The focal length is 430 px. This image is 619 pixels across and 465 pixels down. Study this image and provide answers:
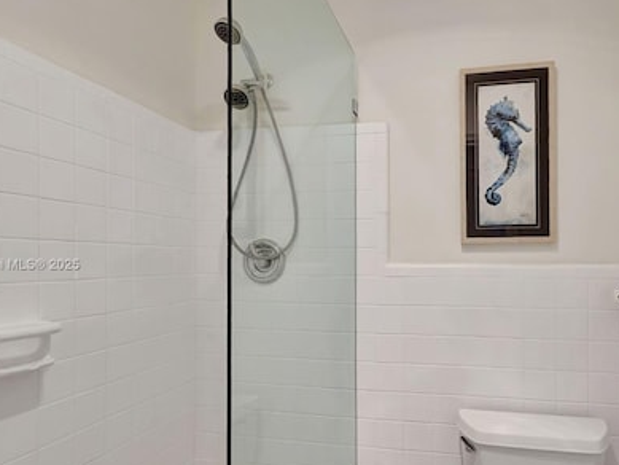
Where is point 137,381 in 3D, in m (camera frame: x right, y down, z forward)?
(-0.61, 0.55, 1.69)

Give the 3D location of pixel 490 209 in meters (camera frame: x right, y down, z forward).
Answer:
(0.65, -0.08, 1.47)

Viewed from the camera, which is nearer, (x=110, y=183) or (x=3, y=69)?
(x=3, y=69)

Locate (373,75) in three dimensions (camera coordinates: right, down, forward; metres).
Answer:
(0.25, -0.59, 1.67)

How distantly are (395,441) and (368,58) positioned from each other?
4.72ft

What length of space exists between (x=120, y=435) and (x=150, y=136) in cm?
110

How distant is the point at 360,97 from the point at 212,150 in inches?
27.3

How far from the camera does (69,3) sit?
5.00 feet

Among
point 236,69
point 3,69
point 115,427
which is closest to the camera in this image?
point 236,69

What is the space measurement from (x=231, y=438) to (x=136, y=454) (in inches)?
40.8

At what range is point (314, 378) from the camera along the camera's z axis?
1.23 m

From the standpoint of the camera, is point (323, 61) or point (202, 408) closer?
point (323, 61)

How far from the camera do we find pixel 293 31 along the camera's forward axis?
1.15m

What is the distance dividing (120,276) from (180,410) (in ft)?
2.04

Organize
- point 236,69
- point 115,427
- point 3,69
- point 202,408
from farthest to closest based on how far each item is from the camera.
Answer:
1. point 202,408
2. point 115,427
3. point 3,69
4. point 236,69

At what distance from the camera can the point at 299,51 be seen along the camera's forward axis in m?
1.19

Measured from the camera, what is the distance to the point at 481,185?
1485 millimetres

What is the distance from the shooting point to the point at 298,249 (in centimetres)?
113

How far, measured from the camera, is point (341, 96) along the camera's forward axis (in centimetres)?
150

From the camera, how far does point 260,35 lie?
969 millimetres

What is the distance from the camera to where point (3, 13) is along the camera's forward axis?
1.33 metres

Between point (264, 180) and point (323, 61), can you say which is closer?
point (264, 180)

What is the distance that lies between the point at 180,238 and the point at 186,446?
0.87 metres
